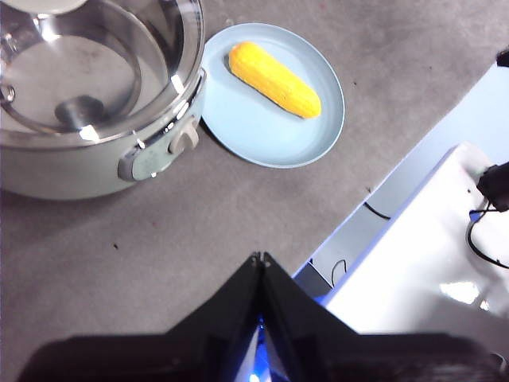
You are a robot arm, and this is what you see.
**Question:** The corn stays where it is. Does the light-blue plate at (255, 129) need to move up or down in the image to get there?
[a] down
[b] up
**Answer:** b

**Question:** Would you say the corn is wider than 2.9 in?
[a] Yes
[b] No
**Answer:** b

